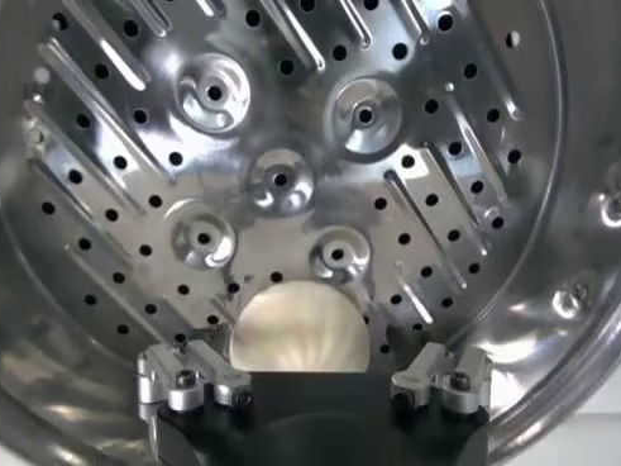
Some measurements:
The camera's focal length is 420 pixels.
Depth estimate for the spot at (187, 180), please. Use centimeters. 20.5 centimeters
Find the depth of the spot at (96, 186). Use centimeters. 20.3 centimeters
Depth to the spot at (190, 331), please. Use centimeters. 23.7 centimeters
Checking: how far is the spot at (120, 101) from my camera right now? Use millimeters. 189 millimeters
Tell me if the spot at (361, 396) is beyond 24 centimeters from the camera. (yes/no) no
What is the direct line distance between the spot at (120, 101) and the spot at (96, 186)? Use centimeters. 4.4 centimeters
